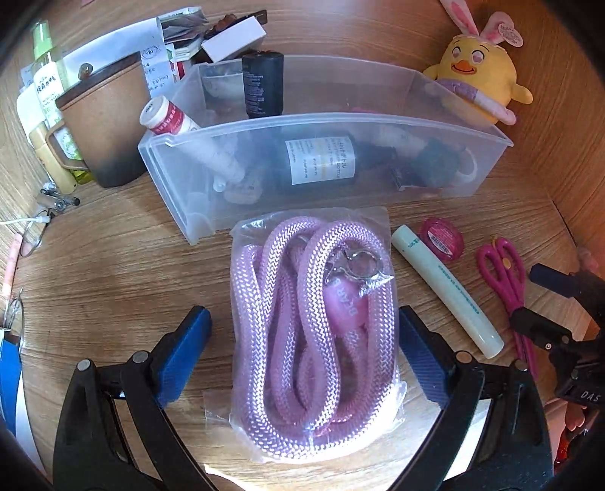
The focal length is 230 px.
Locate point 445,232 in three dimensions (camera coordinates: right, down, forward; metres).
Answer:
(0.101, -0.009, 0.143)

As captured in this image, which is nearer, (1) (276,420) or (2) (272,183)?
(1) (276,420)

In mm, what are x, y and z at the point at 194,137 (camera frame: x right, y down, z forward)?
(-44, -44, 81)

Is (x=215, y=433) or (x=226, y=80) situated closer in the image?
(x=215, y=433)

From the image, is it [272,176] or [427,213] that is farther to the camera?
[427,213]

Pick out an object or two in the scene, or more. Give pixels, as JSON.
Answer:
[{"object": "bagged pink rope", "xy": [314, 332]}, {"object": "brown lidded mug", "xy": [102, 121]}, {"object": "clear plastic bin", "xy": [488, 151]}]

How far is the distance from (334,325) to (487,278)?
5.07 inches

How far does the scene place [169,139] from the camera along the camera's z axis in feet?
0.255

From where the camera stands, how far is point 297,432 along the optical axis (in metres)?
0.068

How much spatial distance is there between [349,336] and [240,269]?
0.056 m

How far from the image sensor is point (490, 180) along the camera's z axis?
8.13 inches

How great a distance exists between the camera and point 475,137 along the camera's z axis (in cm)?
11.3

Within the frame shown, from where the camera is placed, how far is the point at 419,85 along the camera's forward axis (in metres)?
0.203

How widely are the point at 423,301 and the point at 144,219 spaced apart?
204 mm

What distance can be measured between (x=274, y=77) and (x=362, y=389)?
0.550 ft

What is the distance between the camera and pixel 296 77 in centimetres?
19.8

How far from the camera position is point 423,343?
0.252ft

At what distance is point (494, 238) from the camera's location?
15.6cm
